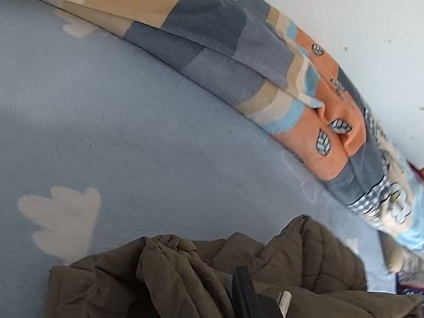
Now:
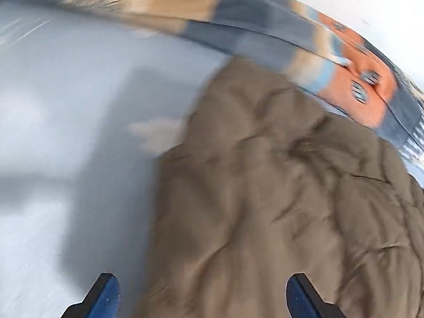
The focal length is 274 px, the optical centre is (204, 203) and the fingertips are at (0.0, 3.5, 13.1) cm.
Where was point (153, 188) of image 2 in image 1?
[44, 314]
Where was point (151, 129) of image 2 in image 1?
[53, 212]
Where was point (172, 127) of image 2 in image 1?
[81, 209]
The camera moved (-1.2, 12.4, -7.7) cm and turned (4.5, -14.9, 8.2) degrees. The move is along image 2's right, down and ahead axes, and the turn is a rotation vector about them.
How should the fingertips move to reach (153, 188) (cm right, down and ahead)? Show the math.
In image 1: (44, 314)
Lens distortion: too large to triangulate
Depth ≈ 26.9 cm
Right of the camera = (x - centre x) * depth / focal length = (153 - 204) * 26.9 / 274 = -5.0 cm
Down from the camera = (y - centre y) * depth / focal length = (188 - 203) * 26.9 / 274 = -1.5 cm
Offset = (right, down, depth) - fingertips = (-5.0, -1.5, 26.9) - (0.0, 3.5, 13.1) = (-5.0, -5.0, 13.8) cm
Between the fingers? no
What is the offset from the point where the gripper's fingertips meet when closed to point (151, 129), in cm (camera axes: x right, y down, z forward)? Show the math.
In image 1: (53, 212)
Lens distortion: large, but it mostly cancels out here
Corrected for the turn = (53, 212) rotated by (-4.5, 14.9, -8.2) degrees = (139, 247)
Parallax in y = 247 - 129 = 118 px
Pixels from centre = 247 - 203 = 44 px
Depth = (focal length * move down - pixels from centre * move ahead) / parallax = (274 * 12.4 - 44 * (-7.7)) / 118 = (3397.6 - (-338.8)) / 118 = 3736.4 / 118 = 31.7 cm
Right of the camera ≈ -6.4 cm
Down from the camera ≈ -9.0 cm
Offset = (right, down, depth) - fingertips = (-6.4, -9.0, 31.7) - (0.0, 3.5, 13.1) = (-6.4, -12.5, 18.6) cm
Between the fingers? no
